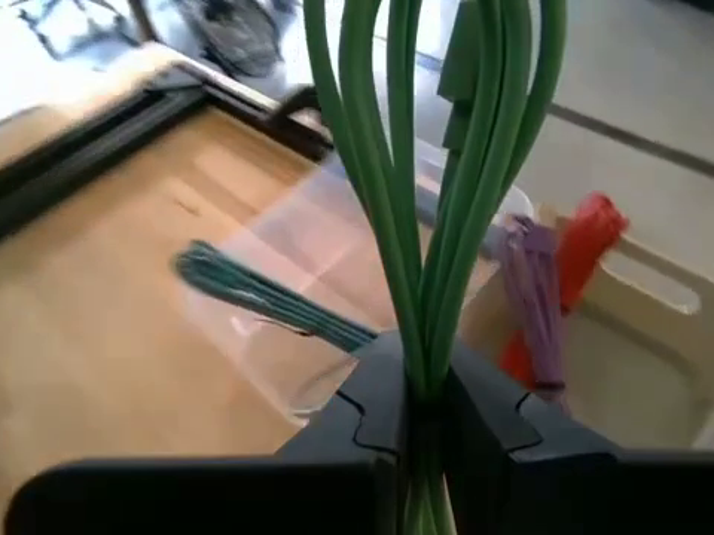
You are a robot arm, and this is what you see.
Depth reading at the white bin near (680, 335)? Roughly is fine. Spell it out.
eleven inches
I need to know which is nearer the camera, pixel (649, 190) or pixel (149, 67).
pixel (149, 67)
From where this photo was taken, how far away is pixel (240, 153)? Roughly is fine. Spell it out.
nineteen inches
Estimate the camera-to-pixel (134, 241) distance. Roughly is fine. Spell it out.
seventeen inches
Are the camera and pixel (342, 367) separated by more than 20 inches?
no
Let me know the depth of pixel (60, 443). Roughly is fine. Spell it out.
thirteen inches
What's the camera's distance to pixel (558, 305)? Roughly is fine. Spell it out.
ten inches
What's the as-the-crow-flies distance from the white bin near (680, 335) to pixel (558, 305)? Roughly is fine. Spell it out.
three inches
